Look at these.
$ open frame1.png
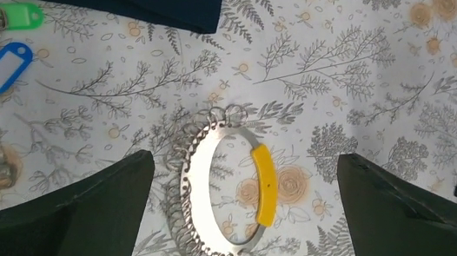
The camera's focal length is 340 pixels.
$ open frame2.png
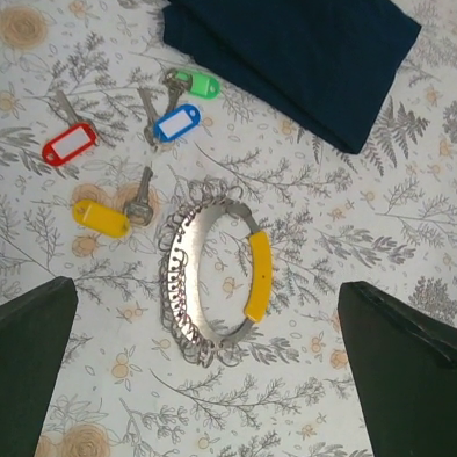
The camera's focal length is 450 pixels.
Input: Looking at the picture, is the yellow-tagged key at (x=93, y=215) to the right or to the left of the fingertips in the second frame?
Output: Left.
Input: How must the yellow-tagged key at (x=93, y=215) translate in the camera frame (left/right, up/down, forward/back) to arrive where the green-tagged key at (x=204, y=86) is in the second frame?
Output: Right: 0.092 metres / up: 0.121 metres / forward: 0.041 metres.
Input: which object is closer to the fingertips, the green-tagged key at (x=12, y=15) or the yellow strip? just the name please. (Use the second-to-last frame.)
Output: The yellow strip.
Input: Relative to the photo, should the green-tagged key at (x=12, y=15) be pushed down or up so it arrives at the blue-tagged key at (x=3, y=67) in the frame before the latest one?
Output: Down.
